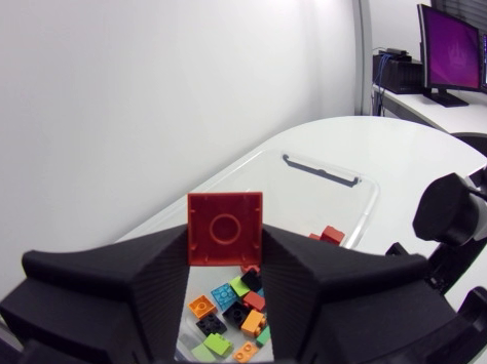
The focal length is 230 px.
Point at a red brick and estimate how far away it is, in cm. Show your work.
Location: (225, 228)
Endpoints: (187, 229), (261, 229)
Size in pixels = 261 - 187 = 74 px
Physical size: about 3.1 cm
Distance = focal length * physical size / size in pixels = 230 * 3.1 / 74 = 9.6 cm
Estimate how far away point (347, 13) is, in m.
1.048
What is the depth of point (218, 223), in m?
0.096
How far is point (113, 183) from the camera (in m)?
0.457
